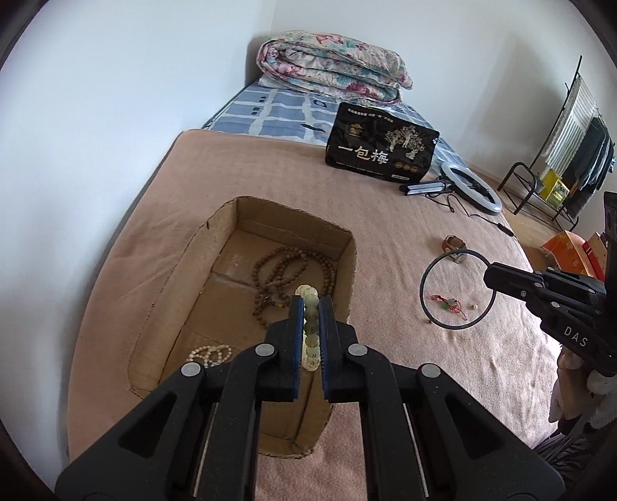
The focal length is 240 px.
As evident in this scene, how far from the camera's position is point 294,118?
68.8 centimetres

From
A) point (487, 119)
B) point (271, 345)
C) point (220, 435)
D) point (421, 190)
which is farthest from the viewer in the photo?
point (487, 119)

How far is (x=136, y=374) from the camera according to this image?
145 mm

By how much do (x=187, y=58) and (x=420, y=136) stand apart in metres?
0.555

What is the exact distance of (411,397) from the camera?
63 mm

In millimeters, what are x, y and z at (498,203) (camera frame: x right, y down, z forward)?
(613, -128, 587)

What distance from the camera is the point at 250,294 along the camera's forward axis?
0.897 feet

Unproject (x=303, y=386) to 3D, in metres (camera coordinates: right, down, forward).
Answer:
(-0.006, 0.150, 0.217)

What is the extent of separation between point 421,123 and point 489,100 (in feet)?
3.105

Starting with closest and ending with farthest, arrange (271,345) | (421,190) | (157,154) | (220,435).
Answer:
(220,435) < (271,345) < (157,154) < (421,190)

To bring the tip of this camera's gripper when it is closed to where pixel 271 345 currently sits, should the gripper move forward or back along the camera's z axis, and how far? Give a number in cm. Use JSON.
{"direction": "back", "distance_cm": 4.9}

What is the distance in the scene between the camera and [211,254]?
27.8 centimetres

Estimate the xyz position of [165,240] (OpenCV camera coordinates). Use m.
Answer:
(-0.208, -0.004, 0.298)

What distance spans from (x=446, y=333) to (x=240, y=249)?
323mm

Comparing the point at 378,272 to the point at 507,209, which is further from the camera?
the point at 507,209

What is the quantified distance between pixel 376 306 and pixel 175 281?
9.78 inches

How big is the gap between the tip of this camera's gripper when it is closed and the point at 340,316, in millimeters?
117

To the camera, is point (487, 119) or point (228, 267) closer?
point (228, 267)

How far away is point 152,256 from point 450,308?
1.479 feet

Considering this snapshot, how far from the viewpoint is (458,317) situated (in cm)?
31.4

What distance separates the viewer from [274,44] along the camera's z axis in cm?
74.1

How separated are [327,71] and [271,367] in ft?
3.813

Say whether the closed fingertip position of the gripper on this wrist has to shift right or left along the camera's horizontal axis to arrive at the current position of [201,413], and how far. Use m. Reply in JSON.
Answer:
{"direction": "left", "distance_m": 0.033}

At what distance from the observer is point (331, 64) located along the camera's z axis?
0.854 metres

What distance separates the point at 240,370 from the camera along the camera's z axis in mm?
68

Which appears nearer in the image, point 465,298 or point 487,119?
point 465,298

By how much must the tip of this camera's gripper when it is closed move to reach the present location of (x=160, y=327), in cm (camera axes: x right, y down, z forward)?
(-14.6, 4.8, 5.9)
